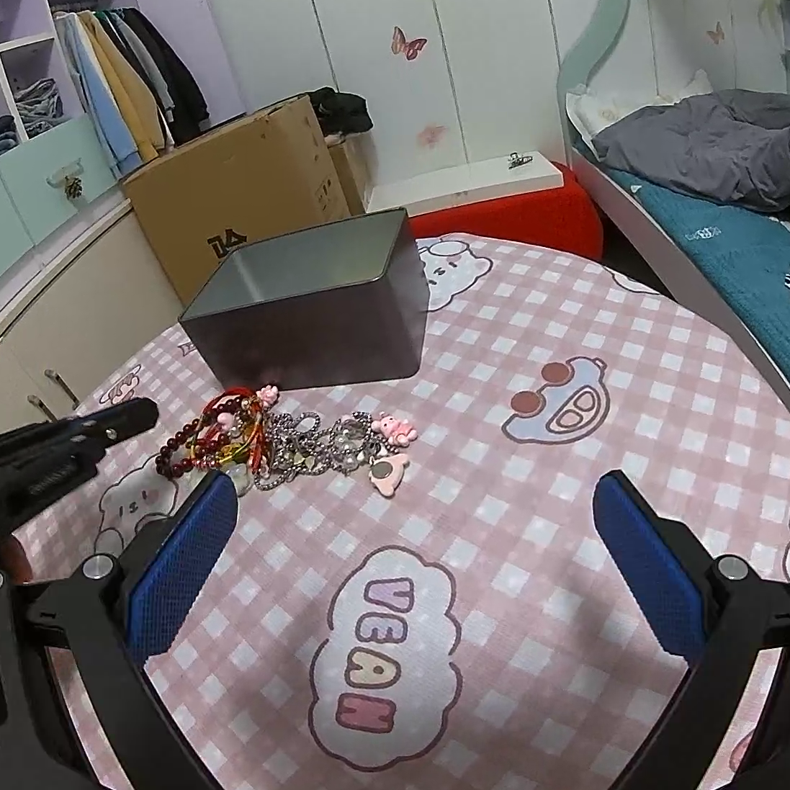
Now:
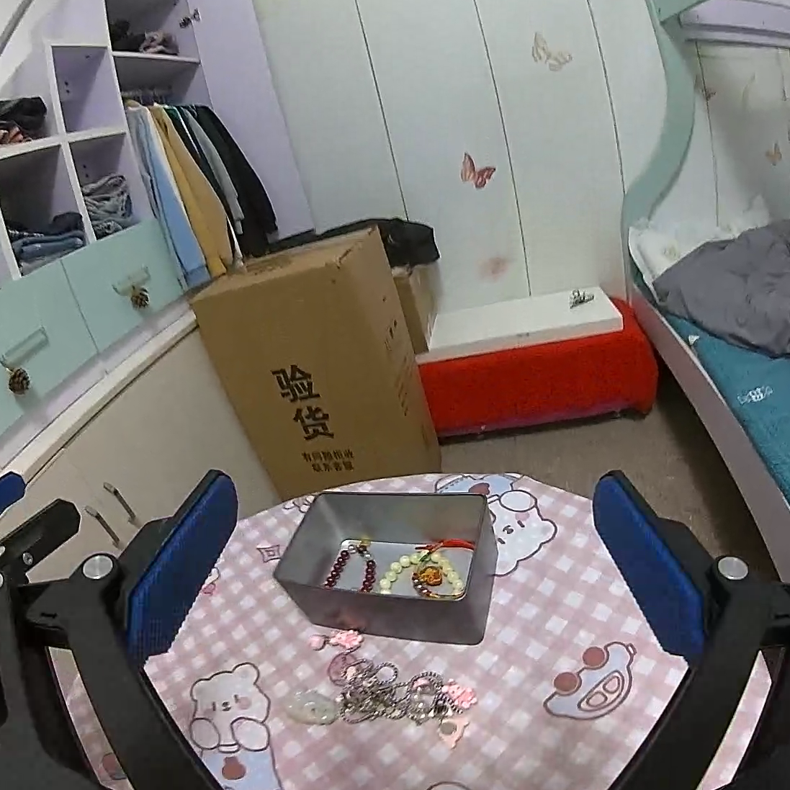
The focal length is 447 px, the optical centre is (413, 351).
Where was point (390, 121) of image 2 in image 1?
[319, 2]
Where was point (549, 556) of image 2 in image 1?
[487, 285]
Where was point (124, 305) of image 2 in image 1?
[58, 197]
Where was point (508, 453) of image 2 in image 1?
hidden
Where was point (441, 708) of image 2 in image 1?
[371, 446]
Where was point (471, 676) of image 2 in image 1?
[407, 409]
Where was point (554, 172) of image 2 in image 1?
[487, 42]
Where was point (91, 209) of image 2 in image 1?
[23, 113]
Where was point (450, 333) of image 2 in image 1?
[387, 200]
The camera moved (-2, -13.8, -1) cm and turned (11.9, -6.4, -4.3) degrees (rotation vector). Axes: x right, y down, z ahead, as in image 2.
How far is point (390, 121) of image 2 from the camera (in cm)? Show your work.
In image 1: (319, 2)
Lens distortion: too large to triangulate
Estimated depth ≈ 140.4 cm
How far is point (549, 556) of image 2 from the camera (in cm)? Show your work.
In image 1: (487, 285)
Lens distortion: too large to triangulate
Estimated depth ≈ 31.5 cm
